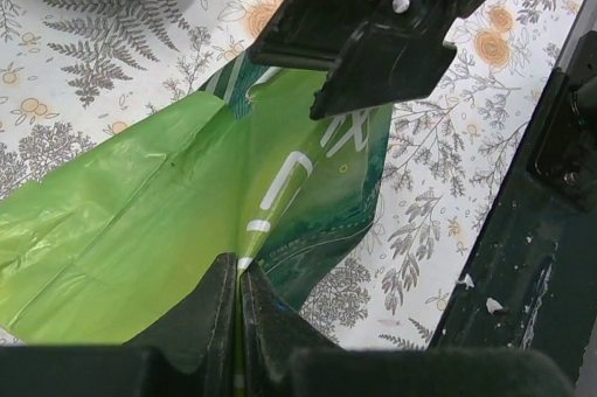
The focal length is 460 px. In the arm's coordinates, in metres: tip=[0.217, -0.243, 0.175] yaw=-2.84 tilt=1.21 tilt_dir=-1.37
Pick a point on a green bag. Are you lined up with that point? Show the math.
Green bag: at (95, 248)
Spot straight below the gripper: (238, 267)
Error right in the image ≈ -0.046 m
Error up in the image ≈ 0.009 m
Image right, in the arm's axes = (cos(yaw), sin(yaw)) = (cos(-2.84), sin(-2.84)) = (-0.955, -0.297)
Image up, in the arm's axes = (-sin(yaw), cos(yaw)) = (0.297, -0.955)
Move = error right * image right + error up * image up = -0.046 * (-0.955, -0.297) + 0.009 * (0.297, -0.955) = (0.047, 0.005) m
Target = tip + move = (0.217, -0.243) + (0.047, 0.005) = (0.264, -0.238) m
Distance to move = sqrt(0.047^2 + 0.005^2) = 0.047 m
Lined up (within 0.02 m)? 0.047 >= 0.02, so no
